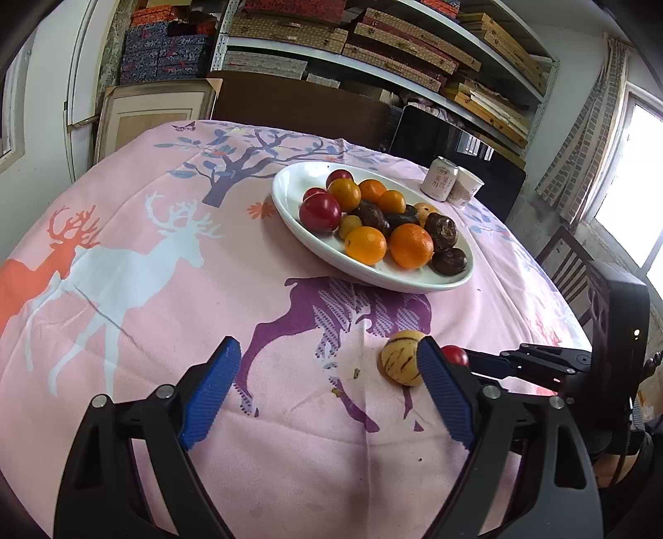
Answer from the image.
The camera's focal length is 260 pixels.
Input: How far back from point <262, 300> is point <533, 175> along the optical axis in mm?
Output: 996
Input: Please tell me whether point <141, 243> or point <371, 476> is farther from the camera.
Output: point <141, 243>
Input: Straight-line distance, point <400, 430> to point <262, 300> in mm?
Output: 135
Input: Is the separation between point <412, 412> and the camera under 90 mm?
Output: no
